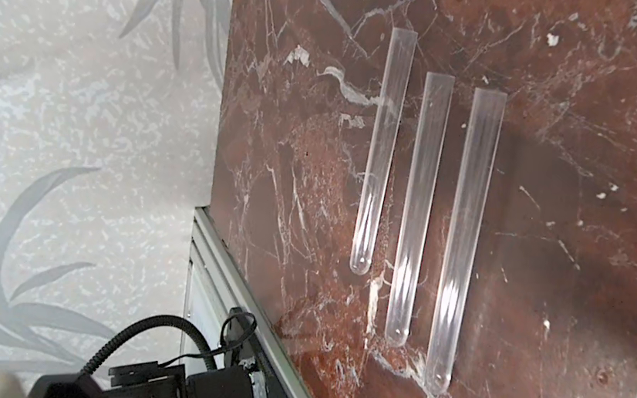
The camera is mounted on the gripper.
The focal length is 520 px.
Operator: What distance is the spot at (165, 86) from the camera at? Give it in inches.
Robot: around 27.1 inches
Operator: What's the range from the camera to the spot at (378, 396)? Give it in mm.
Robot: around 342 millimeters
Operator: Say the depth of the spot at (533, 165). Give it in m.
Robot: around 0.220 meters
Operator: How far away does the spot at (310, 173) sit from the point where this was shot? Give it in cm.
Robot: around 42.8 centimeters
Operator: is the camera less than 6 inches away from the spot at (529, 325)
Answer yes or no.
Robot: no
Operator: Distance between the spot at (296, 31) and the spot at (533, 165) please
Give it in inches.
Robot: around 11.2 inches
